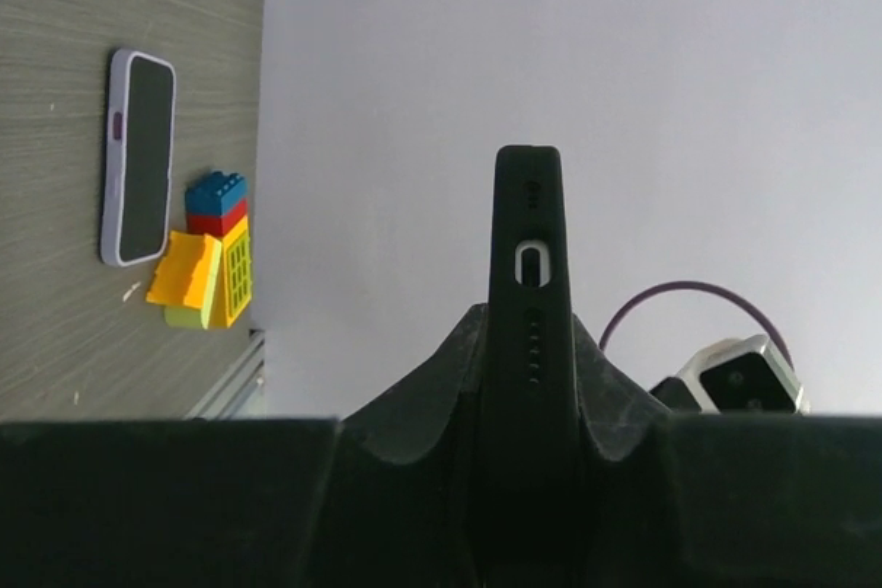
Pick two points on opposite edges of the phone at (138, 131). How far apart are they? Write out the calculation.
Real size ≈ 15.2 cm
Opposite edges: (132, 263), (143, 52)
Size in the image = √((143 - 132)² + (263 - 52)²) = 211 px
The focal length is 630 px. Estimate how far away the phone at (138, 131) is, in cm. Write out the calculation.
Depth = focal length · real size / size in the image = 630 · 15.2 / 211 = 45.4 cm
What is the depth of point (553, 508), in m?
0.077
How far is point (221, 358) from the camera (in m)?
0.692
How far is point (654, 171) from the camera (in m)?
0.833
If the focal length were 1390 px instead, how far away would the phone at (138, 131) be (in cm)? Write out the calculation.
Depth = focal length · real size / size in the image = 1390 · 15.2 / 211 = 100.1 cm
